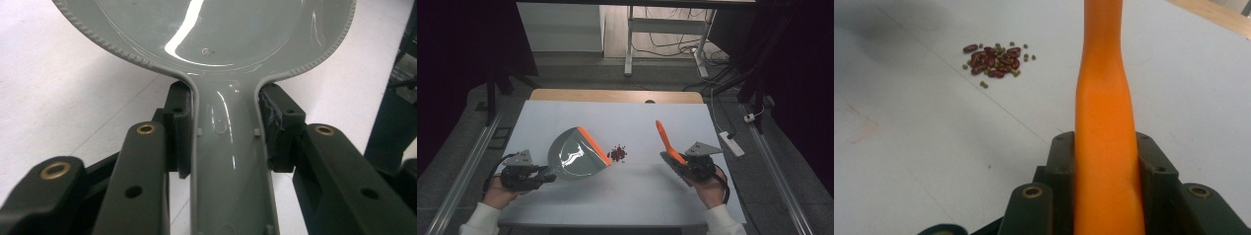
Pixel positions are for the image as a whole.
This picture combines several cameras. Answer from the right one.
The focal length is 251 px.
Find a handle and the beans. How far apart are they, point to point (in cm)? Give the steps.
Handle: at (1105, 115), depth ≈ 9.7 cm
Beans: at (994, 59), depth ≈ 26.8 cm
Offset across the image ≈ 12.5 cm
Depth offset = 26.8 - 9.7 = 17.1 cm
Distance = √(offset across the image² + depth offset²) = √(12.5² + 17.1²) = 21.2 cm
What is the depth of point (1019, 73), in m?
0.26
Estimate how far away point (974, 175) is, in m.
0.20
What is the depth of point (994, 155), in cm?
20.8
